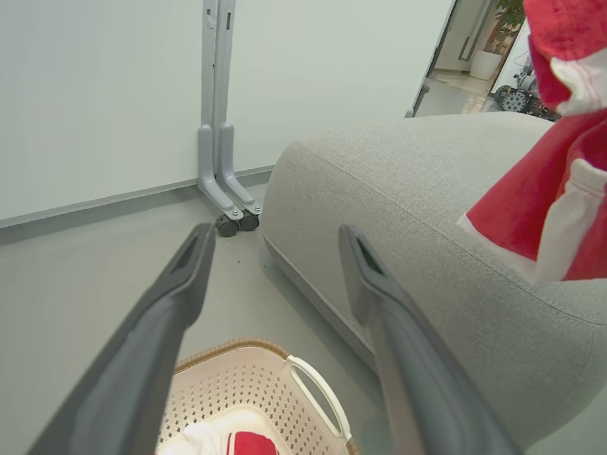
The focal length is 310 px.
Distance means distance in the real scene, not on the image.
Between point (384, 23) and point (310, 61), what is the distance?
323 mm

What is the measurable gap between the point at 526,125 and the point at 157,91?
0.937 meters

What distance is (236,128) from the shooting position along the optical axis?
33.31 inches

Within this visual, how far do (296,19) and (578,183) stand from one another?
32.05 inches

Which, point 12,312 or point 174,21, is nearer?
point 12,312

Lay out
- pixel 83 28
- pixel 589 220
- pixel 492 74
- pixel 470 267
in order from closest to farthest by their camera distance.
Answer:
pixel 589 220
pixel 470 267
pixel 83 28
pixel 492 74

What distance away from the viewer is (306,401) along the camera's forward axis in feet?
1.311

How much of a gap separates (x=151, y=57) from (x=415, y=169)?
57.0 centimetres

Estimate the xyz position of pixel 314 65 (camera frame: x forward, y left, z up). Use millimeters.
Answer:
(906, -33, 482)

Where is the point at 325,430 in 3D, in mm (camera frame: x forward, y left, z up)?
(379, -27, -244)

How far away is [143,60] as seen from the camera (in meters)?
0.596

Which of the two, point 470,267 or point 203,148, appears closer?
point 470,267

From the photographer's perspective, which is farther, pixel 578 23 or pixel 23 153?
pixel 23 153

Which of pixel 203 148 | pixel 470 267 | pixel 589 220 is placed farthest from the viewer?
pixel 203 148

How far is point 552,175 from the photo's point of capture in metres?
0.206

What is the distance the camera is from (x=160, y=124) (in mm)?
696

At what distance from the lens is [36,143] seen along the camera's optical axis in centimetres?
53.9

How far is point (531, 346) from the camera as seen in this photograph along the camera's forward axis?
0.346m

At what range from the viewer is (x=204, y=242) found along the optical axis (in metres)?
0.092

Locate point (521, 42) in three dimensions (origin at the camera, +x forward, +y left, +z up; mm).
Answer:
(3200, -2196, 1868)

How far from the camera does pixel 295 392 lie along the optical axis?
414 millimetres

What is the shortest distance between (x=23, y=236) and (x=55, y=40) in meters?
0.446

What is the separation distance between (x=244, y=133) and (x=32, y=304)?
2.126 feet
